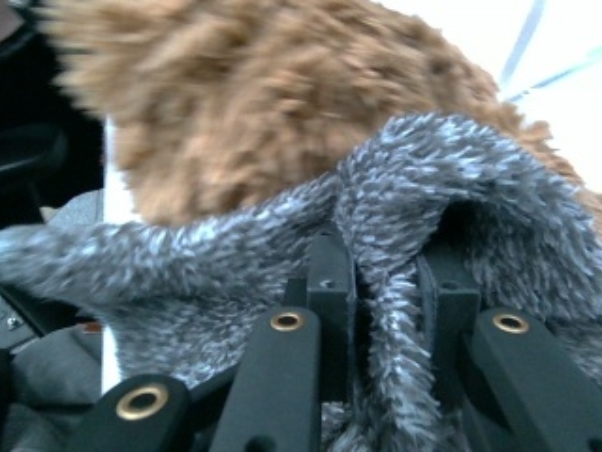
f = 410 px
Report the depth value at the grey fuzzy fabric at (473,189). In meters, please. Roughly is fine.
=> 0.08m
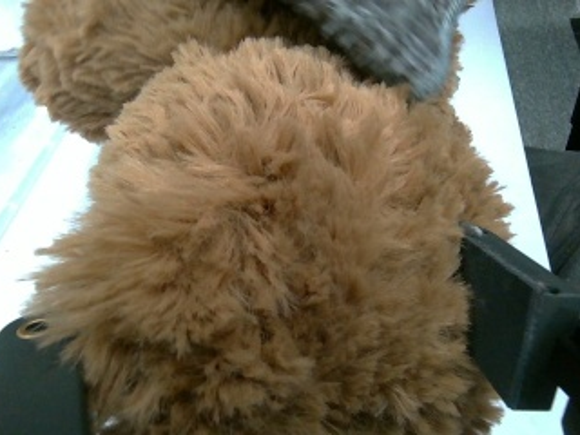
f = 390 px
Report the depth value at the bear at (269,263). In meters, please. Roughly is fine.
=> 0.06m
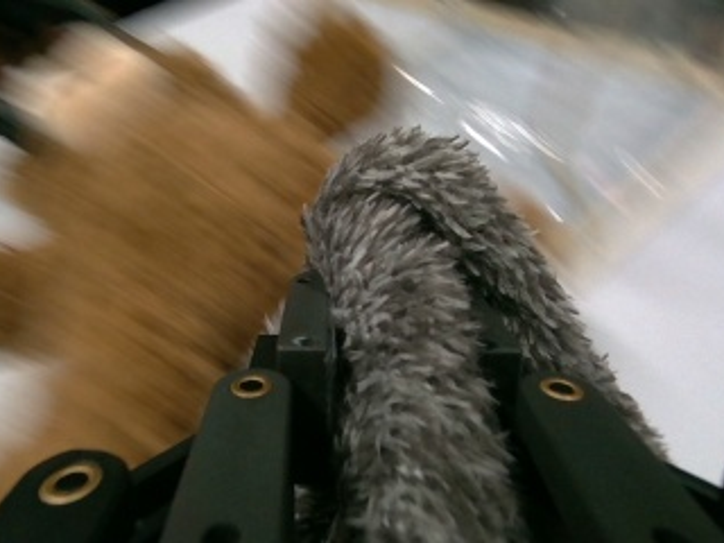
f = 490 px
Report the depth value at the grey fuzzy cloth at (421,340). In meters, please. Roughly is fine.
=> 0.08m
